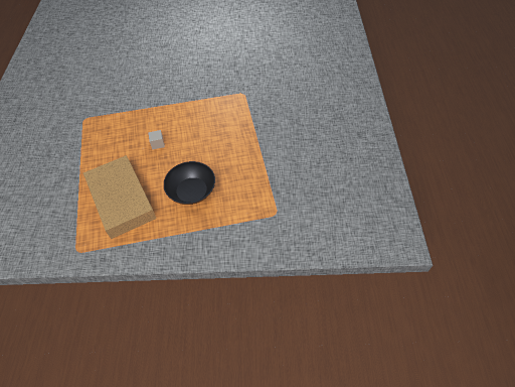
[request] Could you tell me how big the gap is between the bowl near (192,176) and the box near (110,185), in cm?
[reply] approx. 3.4 cm
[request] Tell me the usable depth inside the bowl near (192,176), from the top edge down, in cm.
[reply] approx. 2.6 cm
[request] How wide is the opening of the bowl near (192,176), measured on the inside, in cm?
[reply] approx. 9.5 cm
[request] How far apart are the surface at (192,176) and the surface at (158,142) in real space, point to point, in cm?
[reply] approx. 11.4 cm
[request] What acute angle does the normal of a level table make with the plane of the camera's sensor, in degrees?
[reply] approx. 55 degrees
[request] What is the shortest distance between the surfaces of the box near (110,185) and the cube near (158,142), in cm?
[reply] approx. 5.6 cm
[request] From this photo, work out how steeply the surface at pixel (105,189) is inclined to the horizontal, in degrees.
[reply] approx. 0 degrees
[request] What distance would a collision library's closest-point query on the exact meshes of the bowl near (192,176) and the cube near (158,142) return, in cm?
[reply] approx. 8.5 cm
